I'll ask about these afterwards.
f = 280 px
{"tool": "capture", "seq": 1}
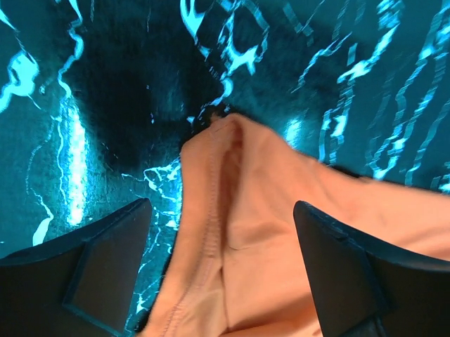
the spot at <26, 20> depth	12.3 centimeters.
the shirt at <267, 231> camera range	19.7 centimeters.
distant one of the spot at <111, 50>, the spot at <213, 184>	The spot at <213, 184>.
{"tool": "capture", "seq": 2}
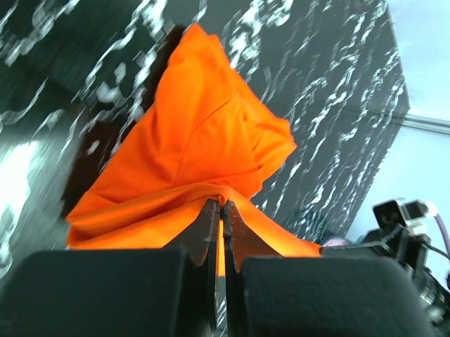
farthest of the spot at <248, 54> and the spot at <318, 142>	The spot at <318, 142>.
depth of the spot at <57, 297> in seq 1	6.7 centimeters.
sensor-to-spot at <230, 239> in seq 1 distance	19.0 centimeters.
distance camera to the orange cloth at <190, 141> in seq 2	28.0 centimeters.
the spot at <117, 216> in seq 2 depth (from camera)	21.9 centimeters.
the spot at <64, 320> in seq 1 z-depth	7.1 centimeters.
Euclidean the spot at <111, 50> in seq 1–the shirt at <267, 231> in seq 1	14.9 centimeters.
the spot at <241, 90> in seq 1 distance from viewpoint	16.6 centimeters.
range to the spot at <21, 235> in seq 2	22.5 centimeters.
